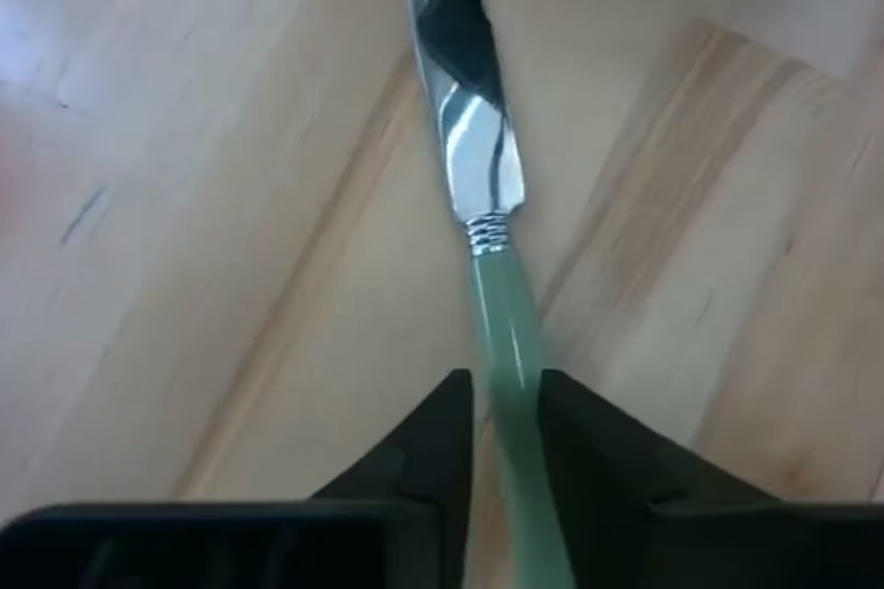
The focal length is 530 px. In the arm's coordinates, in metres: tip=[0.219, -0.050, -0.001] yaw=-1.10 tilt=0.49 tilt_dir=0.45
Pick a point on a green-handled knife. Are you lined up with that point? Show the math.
Green-handled knife: at (490, 246)
Where the gripper would land: (505, 391)
Gap right in the image ≈ -0.003 m
Gap up in the image ≈ 0.033 m
Image right, in the arm's axes = (cos(yaw), sin(yaw)) = (cos(-1.10), sin(-1.10)) = (0.454, -0.891)
Image up, in the arm's axes = (-sin(yaw), cos(yaw)) = (0.891, 0.454)
Move = gap right × image right + gap up × image up = -0.003 × (0.454, -0.891) + 0.033 × (0.891, 0.454) = (0.028, 0.018) m
New position = tip + move = (0.219, -0.050) + (0.028, 0.018) = (0.247, -0.032) m
Distance to move = √(0.028² + 0.018²) = 0.033 m
Lined up (within 0.02 m)? 0.033 ≥ 0.02, so no
